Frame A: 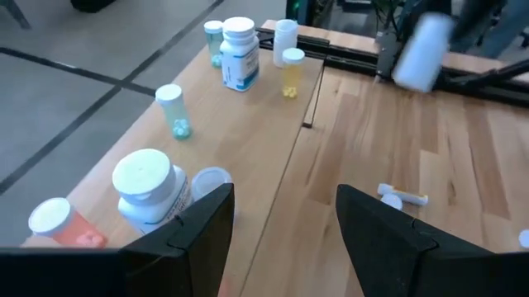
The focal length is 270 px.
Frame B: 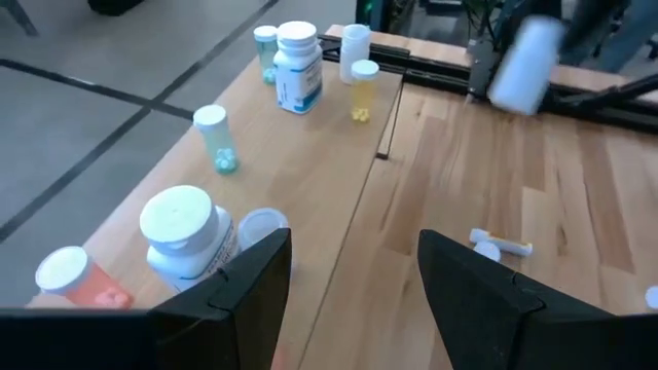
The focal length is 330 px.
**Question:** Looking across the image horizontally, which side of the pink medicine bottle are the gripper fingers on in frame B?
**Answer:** Right.

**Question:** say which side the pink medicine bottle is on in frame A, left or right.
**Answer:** Left.

